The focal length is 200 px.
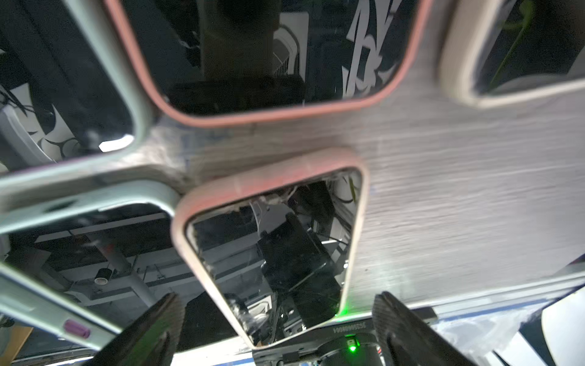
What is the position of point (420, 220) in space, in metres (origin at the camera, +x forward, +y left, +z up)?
(0.117, -0.078, -0.020)

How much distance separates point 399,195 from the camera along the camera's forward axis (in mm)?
102

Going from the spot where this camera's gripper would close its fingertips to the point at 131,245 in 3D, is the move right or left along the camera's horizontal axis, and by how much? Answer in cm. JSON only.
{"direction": "left", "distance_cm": 6.8}

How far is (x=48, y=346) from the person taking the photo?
139 millimetres

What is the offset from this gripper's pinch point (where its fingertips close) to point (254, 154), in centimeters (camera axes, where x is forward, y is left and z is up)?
(-1.9, 1.2, 6.1)

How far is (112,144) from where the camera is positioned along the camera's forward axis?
6.2cm

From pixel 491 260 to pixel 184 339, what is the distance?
0.833 feet

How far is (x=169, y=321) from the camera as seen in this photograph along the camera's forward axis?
3.26 inches

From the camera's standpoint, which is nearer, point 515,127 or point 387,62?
point 387,62

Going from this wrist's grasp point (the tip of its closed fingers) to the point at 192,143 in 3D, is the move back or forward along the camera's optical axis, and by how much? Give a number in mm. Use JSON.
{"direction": "back", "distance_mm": 26}

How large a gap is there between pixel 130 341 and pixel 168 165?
5.4 cm

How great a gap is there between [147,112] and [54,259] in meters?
0.081

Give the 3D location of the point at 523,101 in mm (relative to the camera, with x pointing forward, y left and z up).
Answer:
(79, -92, 30)

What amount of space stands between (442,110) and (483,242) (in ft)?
0.407

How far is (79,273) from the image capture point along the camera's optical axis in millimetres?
96

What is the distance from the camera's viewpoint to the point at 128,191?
0.075m

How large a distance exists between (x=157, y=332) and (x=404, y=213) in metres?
0.123

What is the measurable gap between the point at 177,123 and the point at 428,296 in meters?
0.244

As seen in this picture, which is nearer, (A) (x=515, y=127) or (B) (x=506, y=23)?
(B) (x=506, y=23)

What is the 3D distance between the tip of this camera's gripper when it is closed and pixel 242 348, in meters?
0.160

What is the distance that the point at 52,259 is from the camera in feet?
0.283

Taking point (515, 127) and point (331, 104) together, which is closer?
point (331, 104)

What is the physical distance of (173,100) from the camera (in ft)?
0.186

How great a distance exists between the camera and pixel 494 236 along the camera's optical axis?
0.142 metres

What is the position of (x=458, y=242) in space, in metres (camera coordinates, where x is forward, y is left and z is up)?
(0.139, -0.118, -0.037)
